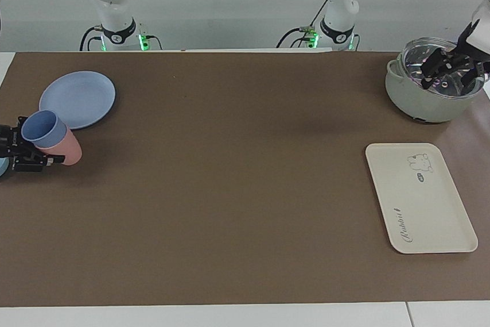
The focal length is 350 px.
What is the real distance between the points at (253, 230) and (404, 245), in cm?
36.9
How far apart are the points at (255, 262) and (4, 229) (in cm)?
62.3
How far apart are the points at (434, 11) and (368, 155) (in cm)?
134.5
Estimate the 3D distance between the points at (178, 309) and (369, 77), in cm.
90.6
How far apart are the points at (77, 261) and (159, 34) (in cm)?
138.3
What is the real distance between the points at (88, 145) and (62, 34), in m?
1.175
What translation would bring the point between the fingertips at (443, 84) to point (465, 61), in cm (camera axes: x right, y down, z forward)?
-1.1, -3.5, -8.6
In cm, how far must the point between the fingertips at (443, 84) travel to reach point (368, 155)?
31.6
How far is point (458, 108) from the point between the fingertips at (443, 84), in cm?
32.2
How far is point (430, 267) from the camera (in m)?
0.838
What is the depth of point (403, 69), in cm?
103.6
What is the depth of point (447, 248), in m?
0.861
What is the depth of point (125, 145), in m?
1.019
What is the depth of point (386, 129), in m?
1.067
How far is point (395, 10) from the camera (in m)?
1.904
